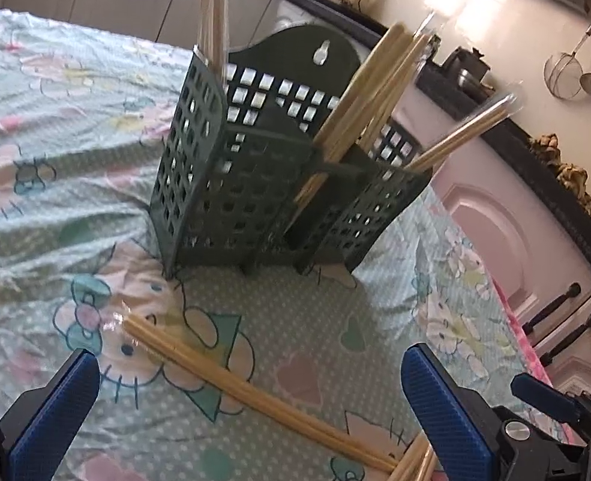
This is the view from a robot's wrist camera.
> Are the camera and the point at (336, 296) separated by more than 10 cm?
Yep
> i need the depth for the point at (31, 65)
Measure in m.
About 0.311 m
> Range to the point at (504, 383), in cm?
About 32.7 cm
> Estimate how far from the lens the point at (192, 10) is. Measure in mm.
About 1330 mm
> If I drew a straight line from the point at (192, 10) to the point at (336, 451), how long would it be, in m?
About 1.657 m
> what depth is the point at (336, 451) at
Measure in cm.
About 18.9 cm
